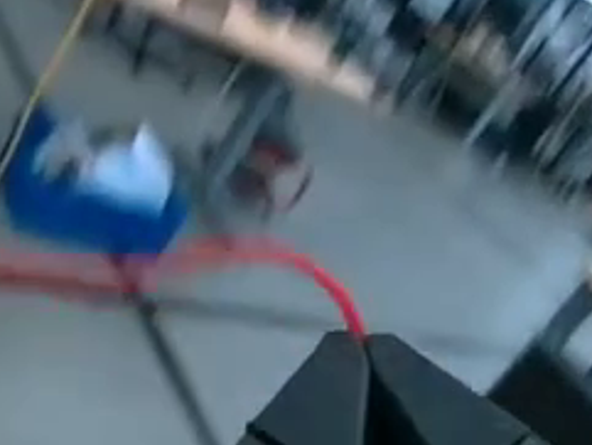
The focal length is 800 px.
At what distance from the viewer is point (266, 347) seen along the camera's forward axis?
281.4 cm

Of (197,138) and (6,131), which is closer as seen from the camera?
(6,131)

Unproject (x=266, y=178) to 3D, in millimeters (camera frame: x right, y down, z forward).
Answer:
(-132, -195, 3510)

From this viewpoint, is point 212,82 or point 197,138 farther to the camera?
point 212,82

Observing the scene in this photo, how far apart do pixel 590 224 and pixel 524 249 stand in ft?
2.15

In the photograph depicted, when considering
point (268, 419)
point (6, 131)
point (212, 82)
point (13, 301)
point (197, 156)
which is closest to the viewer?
point (268, 419)

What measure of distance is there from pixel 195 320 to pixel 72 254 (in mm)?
466

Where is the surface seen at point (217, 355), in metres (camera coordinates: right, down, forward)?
(-0.258, 0.433, 2.597)

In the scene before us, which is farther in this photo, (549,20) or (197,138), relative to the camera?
(549,20)

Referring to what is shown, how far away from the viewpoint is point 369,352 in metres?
0.10

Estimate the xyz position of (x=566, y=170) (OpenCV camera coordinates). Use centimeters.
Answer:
(184.7, -35.4, 549.2)

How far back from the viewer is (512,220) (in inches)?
207.69

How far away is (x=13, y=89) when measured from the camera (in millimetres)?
3272

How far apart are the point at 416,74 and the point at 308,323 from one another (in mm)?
2920

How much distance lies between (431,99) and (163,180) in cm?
324.2

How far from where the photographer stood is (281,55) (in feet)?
9.88

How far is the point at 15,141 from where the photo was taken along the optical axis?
264.5 centimetres

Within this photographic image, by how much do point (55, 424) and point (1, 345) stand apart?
28.3 centimetres

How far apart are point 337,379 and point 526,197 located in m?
5.71

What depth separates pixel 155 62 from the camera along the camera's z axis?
4.36m

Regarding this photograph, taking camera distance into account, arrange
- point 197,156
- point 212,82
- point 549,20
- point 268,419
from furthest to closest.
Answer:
point 549,20 > point 212,82 > point 197,156 > point 268,419

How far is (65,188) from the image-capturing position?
8.380 ft

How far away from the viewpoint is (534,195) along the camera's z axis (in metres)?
5.59
